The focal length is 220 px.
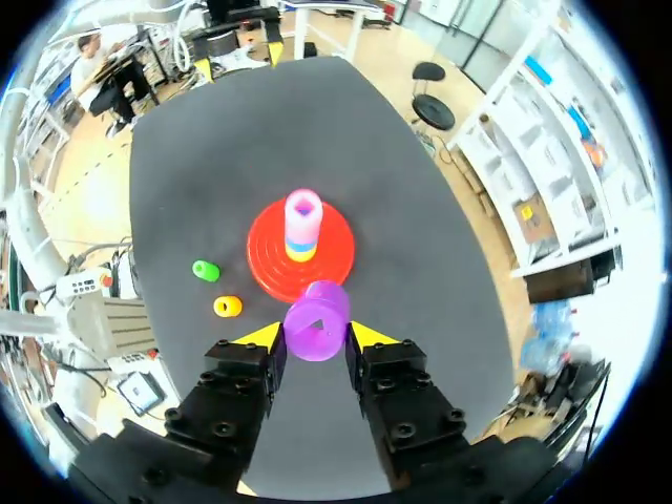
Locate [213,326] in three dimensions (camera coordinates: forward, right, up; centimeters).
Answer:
(31.4, -17.9, -13.2)

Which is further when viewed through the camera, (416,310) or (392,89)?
(392,89)

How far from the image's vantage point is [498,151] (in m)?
1.040

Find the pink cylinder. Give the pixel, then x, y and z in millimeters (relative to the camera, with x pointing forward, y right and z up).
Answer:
[305,216], at (202, -17, 26)

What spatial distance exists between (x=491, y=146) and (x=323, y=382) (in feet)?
5.368

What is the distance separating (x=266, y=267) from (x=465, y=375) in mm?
447

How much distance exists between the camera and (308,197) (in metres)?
0.203

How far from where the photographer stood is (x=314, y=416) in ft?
0.956

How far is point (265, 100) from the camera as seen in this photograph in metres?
0.444

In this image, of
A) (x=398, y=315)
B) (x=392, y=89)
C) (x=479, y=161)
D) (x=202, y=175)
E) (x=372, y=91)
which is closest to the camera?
(x=398, y=315)

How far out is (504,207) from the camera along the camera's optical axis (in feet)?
3.776

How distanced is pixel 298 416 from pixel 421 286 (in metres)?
0.314

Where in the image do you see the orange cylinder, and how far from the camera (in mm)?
[227, 307], 275 mm

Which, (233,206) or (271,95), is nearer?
(233,206)

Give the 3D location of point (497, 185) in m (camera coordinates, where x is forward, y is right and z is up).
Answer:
(1.153, 1.207, 0.417)

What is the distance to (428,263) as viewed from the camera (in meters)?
0.379

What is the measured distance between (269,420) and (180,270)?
30.2 centimetres

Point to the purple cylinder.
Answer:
(315, 319)

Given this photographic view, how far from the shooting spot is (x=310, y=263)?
1.095 ft

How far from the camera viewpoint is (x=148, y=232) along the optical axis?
0.337 m
